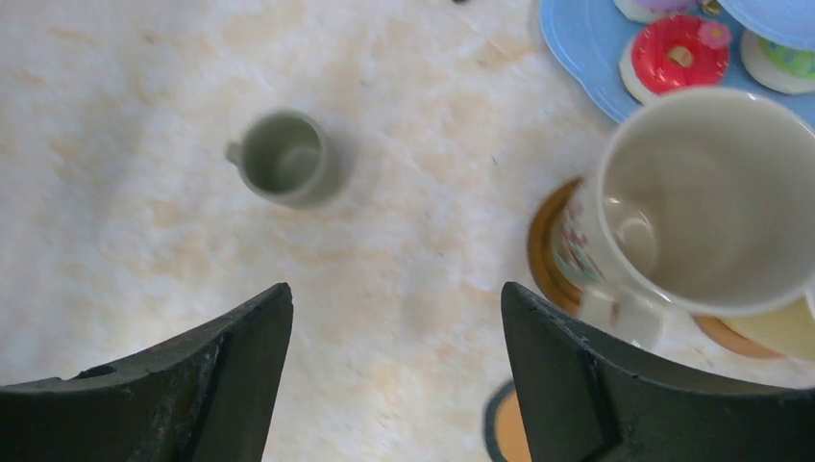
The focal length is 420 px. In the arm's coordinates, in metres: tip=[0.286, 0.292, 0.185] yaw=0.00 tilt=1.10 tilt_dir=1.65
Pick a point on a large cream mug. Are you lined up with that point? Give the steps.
Large cream mug: pixel (683, 236)
Going straight down, the gripper lands at: (431, 311)
Gap right in the picture ≈ 0.158 m
Gap up in the picture ≈ 0.043 m
Picture right, in the arm's axes = (cos(yaw), sin(yaw)) = (cos(0.00), sin(0.00)) = (1.000, 0.000)
Picture up, in the arm's axes = (-sin(yaw), cos(yaw)) = (0.000, 1.000)
Move = gap right × picture right + gap up × picture up = 0.158 × (1.000, 0.000) + 0.043 × (0.000, 1.000) = (0.158, 0.043) m
Target = tip + move = (0.286, 0.292) + (0.158, 0.043) = (0.444, 0.335) m
Distance to move = √(0.158² + 0.043²) = 0.164 m
Lined up (within 0.02 m)? 0.164 ≥ 0.02, so no
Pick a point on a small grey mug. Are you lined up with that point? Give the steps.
Small grey mug: pixel (284, 159)
Going straight down, the gripper lands at: (431, 311)
Gap right in the picture ≈ -0.117 m
Gap up in the picture ≈ 0.120 m
Picture right, in the arm's axes = (cos(yaw), sin(yaw)) = (cos(0.00), sin(0.00)) = (1.000, 0.000)
Picture up, in the arm's axes = (-sin(yaw), cos(yaw)) = (0.000, 1.000)
Move = gap right × picture right + gap up × picture up = -0.117 × (1.000, 0.000) + 0.120 × (0.000, 1.000) = (-0.117, 0.120) m
Target = tip + move = (0.286, 0.292) + (-0.117, 0.120) = (0.169, 0.412) m
Distance to move = √((-0.117)² + 0.120²) = 0.168 m
Lined up (within 0.02 m)? 0.168 ≥ 0.02, so no
